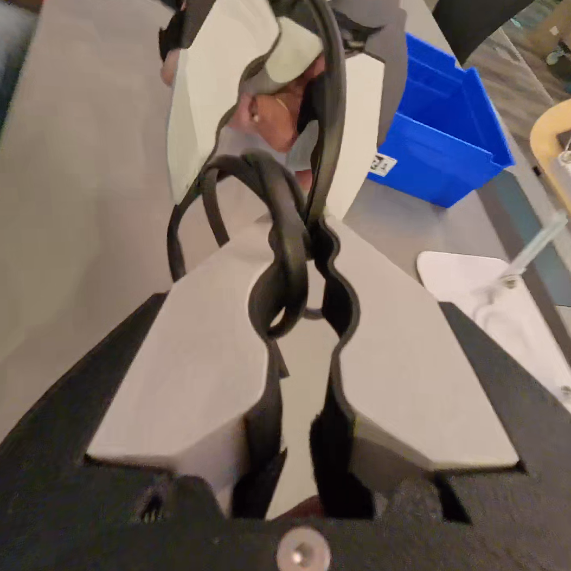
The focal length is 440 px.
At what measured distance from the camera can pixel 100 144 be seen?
15.68 inches

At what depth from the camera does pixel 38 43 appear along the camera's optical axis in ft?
1.411

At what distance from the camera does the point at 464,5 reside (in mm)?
1231

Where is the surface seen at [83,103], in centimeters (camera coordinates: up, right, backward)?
(17.6, -19.3, -41.5)

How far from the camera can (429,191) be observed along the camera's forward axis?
0.544 metres

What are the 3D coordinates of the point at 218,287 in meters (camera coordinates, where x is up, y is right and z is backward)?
(0.000, -0.015, -0.098)

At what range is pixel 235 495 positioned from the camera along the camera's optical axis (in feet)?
0.968

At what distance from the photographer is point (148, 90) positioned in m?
0.460

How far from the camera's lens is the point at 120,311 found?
329 mm

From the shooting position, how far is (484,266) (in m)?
0.530

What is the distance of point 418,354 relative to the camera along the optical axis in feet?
0.266

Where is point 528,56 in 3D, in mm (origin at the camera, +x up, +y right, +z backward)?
(1965, 2082, -3517)

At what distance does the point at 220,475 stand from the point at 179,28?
0.178m

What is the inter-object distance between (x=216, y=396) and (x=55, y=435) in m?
0.024
